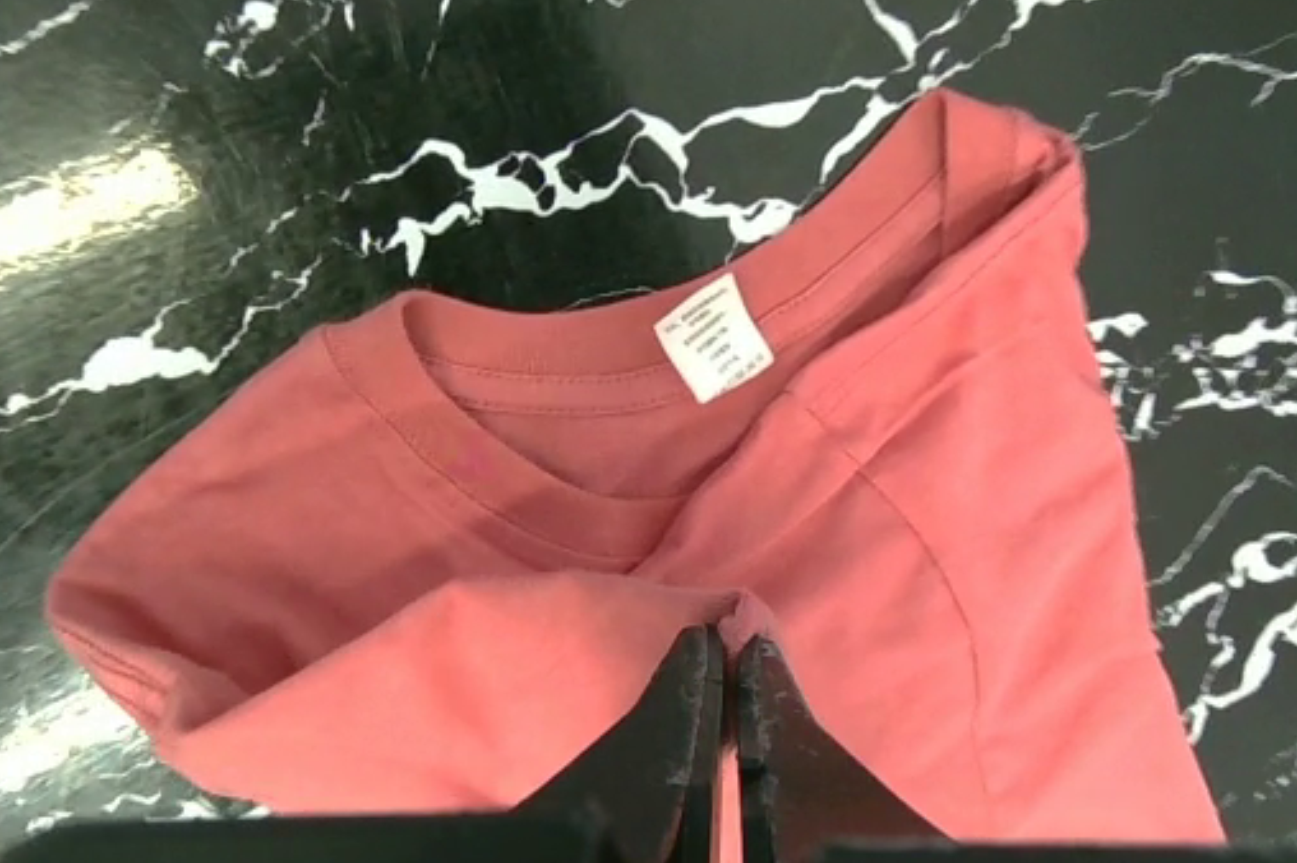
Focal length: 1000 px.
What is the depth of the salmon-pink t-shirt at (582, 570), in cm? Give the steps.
True span ≈ 29.6 cm
Edges: (93, 674), (1124, 455)
Apparent span = √((1124 - 93)² + (674 - 455)²) = 1054 px
Distance = focal length · true span / apparent span = 1000 · 29.6 / 1054 = 28.1 cm
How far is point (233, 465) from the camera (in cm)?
24.1
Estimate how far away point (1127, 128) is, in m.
0.31
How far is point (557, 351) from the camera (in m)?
0.26
